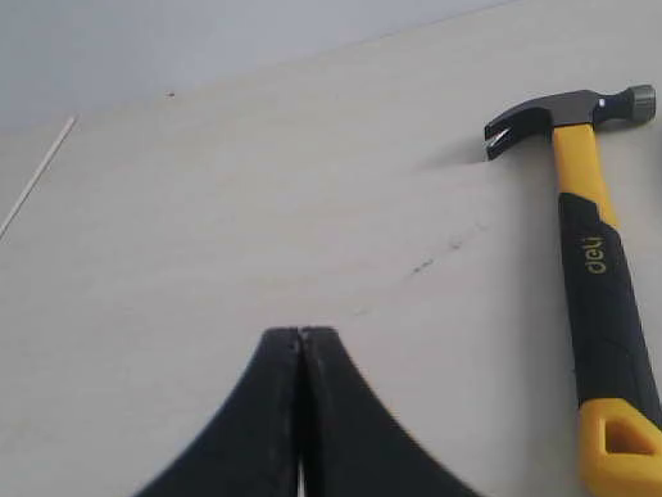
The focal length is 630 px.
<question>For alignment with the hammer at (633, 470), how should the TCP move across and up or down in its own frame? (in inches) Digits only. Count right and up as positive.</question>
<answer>[+4.8, -4.0]</answer>
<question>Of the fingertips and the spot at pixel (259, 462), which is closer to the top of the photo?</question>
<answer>the fingertips</answer>
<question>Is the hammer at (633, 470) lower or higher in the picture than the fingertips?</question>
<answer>lower</answer>
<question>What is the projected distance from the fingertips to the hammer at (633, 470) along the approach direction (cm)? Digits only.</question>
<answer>8.3</answer>
